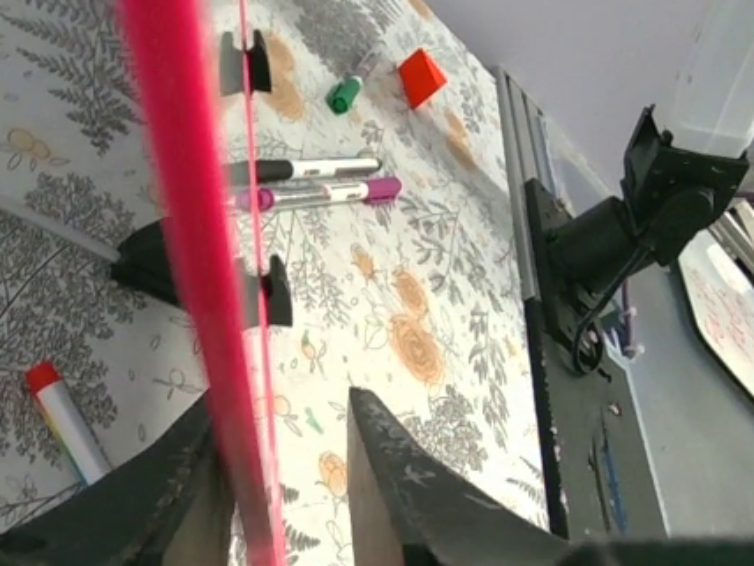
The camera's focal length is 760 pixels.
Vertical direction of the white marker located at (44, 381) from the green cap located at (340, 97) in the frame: down
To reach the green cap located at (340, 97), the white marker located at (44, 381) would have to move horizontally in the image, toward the right.
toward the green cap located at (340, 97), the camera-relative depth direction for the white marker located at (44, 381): farther
